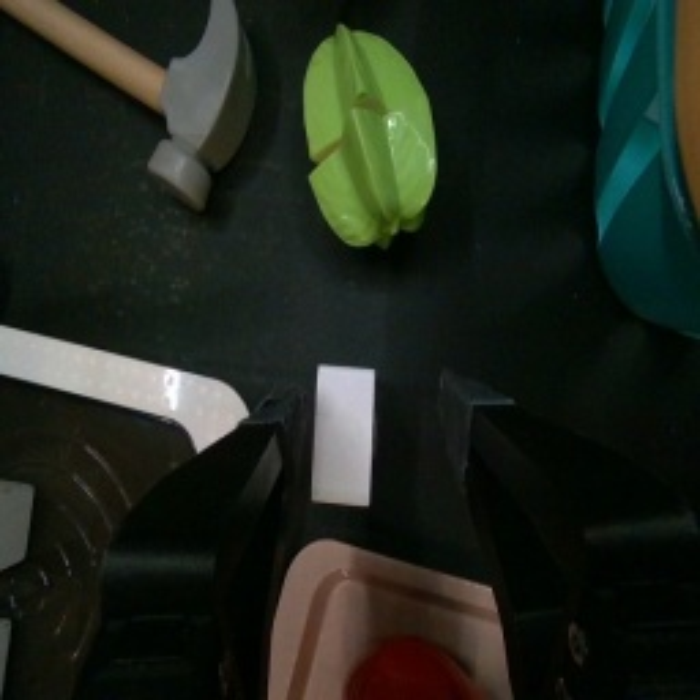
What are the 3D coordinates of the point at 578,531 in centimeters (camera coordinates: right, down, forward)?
(3.9, 2.4, 7.4)

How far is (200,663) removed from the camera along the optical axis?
6.6 cm

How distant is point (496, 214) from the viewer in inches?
6.80

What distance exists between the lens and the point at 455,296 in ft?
0.560

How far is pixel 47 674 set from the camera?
0.167 meters

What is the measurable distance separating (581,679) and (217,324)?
0.150 meters

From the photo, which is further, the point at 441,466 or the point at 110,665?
the point at 441,466

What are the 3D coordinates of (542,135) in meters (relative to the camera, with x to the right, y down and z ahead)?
(0.078, -0.065, 0.174)

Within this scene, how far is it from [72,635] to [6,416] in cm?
7.2

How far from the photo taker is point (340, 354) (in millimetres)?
172

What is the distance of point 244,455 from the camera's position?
9.8cm

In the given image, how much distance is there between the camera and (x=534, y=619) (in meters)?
0.100

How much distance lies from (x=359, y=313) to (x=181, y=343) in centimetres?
7.5

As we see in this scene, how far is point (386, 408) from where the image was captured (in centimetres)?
16.9

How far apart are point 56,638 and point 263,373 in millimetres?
113

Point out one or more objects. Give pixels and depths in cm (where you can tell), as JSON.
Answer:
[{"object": "white tray", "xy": [83, 411], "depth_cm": 17.4}, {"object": "green fruit", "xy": [375, 138]}, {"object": "pink plate", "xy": [384, 602], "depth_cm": 16.0}, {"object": "toy hammer", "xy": [192, 97], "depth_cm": 16.2}]
